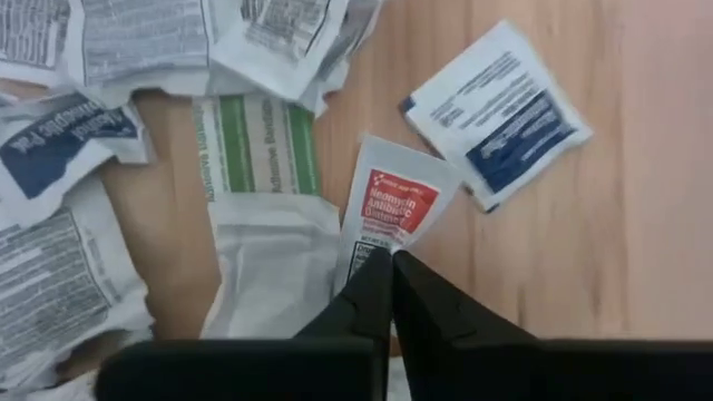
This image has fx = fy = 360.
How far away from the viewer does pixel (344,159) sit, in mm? 112 mm
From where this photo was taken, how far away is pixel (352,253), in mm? 109 mm
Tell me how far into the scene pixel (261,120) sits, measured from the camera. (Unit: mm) 105 mm
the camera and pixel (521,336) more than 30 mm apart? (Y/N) Y
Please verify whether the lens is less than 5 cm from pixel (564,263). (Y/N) N
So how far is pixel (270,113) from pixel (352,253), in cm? 4.8 cm
